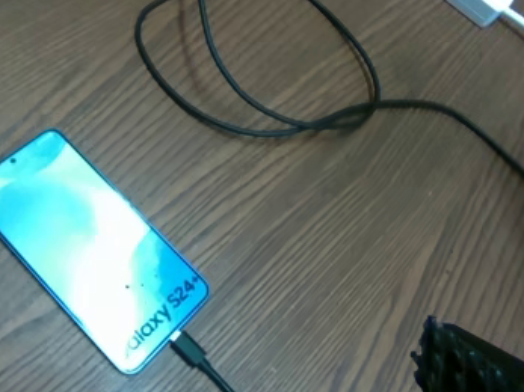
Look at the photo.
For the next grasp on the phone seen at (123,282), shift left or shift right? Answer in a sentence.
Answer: Measured against the claw, the phone seen at (123,282) lies left.
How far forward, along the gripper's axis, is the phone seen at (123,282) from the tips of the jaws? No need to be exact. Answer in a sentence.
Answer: Measured along the approach axis, the fingertips are short of the phone seen at (123,282) by 172 mm.
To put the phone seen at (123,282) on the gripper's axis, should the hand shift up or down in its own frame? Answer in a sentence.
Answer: For pointing at the phone seen at (123,282), the required vertical shift in the end effector's frame is down.
